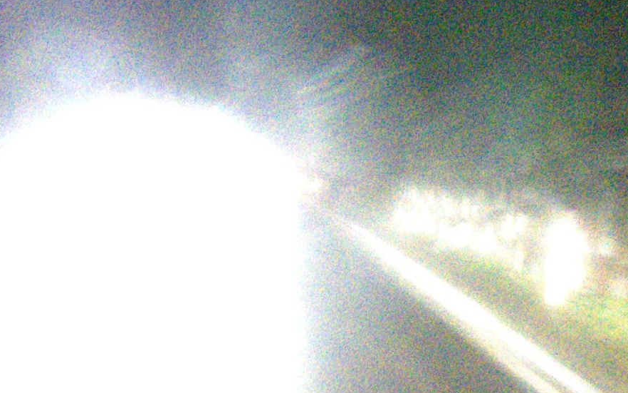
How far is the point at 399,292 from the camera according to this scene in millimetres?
14442

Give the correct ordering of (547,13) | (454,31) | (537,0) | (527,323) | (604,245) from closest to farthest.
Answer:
(527,323) < (604,245) < (547,13) < (537,0) < (454,31)

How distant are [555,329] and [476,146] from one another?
10.5 m

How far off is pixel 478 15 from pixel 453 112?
25.3 m

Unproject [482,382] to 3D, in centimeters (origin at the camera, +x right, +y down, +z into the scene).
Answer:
(123, 130, 845)

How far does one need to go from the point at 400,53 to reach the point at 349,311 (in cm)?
5105

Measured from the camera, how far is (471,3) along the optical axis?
4819 centimetres

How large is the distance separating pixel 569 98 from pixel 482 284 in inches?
98.5

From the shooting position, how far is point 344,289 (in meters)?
14.5

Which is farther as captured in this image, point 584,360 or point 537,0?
point 537,0

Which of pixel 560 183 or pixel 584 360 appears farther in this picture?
pixel 560 183

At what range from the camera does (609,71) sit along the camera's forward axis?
1248cm

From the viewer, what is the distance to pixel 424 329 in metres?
11.1

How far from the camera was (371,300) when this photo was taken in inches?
529

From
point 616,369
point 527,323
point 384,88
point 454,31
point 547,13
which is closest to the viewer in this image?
point 616,369

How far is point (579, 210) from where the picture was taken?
11617mm

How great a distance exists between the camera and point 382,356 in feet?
31.0

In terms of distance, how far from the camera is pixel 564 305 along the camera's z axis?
1130 centimetres

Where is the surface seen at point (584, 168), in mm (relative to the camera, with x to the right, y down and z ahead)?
(3078, -303, 13072)

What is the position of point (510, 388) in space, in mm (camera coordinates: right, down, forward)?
(1411, 1307, 8260)

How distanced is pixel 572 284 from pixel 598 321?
8.42ft

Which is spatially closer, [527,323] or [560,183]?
[527,323]

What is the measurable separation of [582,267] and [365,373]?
4456 mm
